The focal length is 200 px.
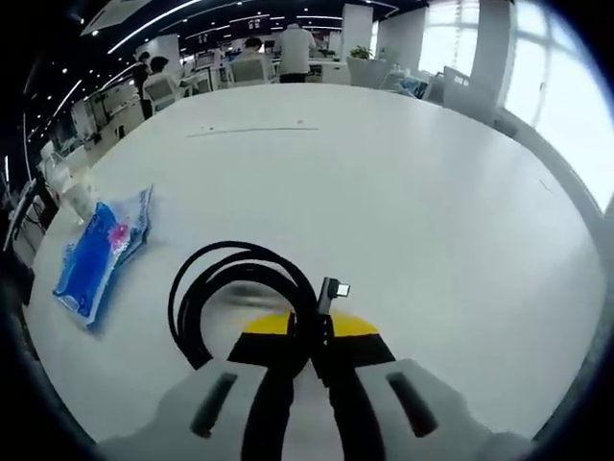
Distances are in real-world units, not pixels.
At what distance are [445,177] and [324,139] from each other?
21.2 centimetres

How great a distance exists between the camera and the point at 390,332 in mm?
127

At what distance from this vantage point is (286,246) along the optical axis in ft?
0.59

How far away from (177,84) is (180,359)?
303.3cm

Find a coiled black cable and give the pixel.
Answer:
(225, 293)

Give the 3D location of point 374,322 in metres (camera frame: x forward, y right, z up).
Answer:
(0.134, 0.047, -0.071)

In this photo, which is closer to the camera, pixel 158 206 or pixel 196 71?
pixel 158 206

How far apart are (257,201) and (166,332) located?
16.3cm

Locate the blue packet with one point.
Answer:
(94, 251)

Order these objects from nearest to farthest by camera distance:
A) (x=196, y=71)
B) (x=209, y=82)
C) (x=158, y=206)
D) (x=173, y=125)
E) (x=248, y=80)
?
(x=158, y=206)
(x=173, y=125)
(x=248, y=80)
(x=196, y=71)
(x=209, y=82)

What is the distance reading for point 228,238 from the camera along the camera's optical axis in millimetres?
182

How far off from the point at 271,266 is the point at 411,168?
25.0 centimetres

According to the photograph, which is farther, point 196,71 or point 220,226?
point 196,71

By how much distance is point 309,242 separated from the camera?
18.2cm

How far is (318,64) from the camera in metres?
2.16

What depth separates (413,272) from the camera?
0.529 feet

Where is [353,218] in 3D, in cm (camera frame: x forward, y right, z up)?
(20.3, 4.3, 0.9)

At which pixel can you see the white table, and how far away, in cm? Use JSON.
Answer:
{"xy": [413, 193], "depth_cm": 23.4}

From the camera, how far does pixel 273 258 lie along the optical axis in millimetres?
139

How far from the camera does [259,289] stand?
0.493ft
